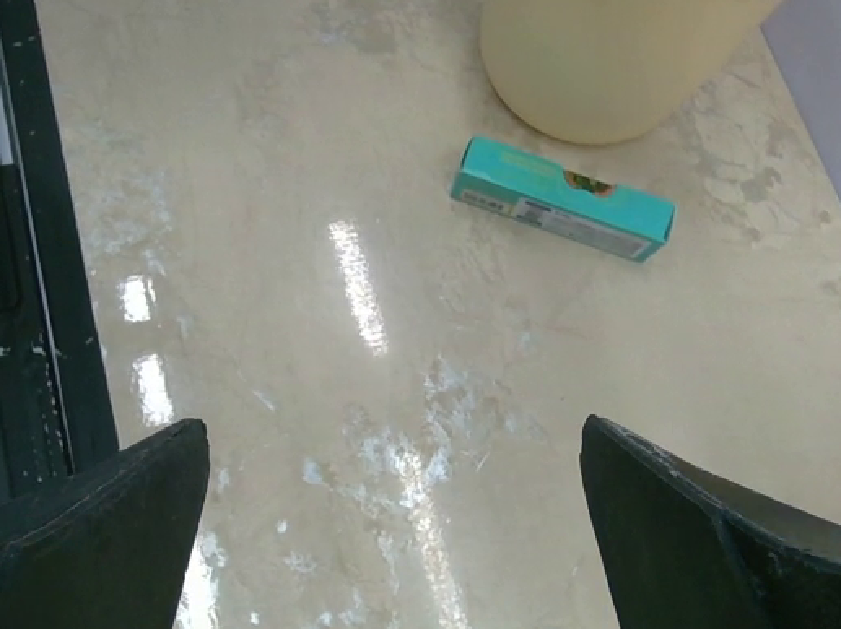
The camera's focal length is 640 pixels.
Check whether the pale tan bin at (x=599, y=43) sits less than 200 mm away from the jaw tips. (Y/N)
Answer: N
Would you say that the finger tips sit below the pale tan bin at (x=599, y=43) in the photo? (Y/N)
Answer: Y
